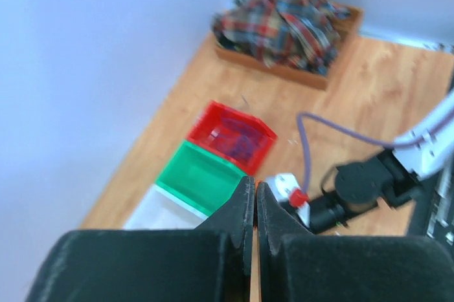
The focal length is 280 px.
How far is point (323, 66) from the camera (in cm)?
70.7
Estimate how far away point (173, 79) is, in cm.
83.6
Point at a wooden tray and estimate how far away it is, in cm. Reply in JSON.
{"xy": [348, 25], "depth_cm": 76.9}
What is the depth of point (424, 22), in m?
0.755
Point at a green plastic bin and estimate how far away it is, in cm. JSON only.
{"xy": [199, 177], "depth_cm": 69.8}
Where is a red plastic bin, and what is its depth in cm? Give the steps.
Position in the image: (230, 133)
Edges: (201, 117), (266, 154)
Apparent span = √((266 − 201)² + (154 − 117)²) = 75 px
True span ≈ 18.4 cm
Depth = focal length × true span ÷ apparent span = 280 × 18.4 ÷ 75 = 68.7 cm
